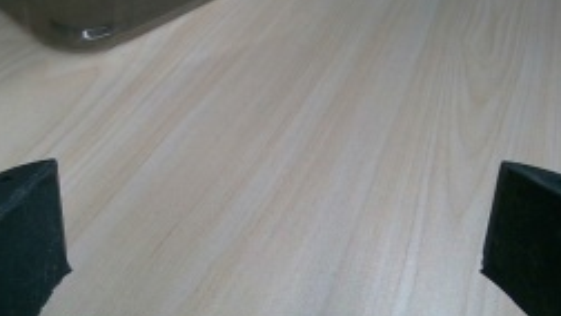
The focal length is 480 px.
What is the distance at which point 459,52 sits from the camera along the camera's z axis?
292mm

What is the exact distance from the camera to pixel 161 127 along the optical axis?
198 millimetres

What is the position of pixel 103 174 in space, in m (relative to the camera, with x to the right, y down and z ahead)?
(-0.067, 0.006, 0.176)

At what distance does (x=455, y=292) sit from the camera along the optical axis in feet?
0.594

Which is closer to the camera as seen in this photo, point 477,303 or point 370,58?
point 477,303

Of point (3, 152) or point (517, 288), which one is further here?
point (3, 152)

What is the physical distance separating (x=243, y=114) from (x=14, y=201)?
151 mm

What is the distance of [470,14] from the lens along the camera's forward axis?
327mm

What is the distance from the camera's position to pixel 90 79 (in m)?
0.207

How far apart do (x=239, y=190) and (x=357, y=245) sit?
0.049m

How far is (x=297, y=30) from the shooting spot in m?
0.269

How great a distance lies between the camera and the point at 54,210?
0.081m

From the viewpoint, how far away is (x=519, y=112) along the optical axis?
0.874 ft

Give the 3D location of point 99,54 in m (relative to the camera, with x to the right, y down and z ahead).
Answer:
(-0.085, -0.049, 0.219)

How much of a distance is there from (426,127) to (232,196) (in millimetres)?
107

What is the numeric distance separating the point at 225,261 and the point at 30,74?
0.395ft

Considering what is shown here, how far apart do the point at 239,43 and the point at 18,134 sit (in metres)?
0.118

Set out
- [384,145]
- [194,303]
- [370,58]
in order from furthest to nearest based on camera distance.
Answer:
1. [370,58]
2. [384,145]
3. [194,303]

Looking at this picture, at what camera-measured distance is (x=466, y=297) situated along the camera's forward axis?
181 millimetres

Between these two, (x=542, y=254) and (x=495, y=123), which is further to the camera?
(x=495, y=123)

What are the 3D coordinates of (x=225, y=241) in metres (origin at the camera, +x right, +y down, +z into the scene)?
(-0.020, 0.030, 0.171)

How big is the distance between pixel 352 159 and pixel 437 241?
0.155 ft

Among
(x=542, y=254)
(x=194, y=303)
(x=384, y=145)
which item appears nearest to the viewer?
(x=542, y=254)
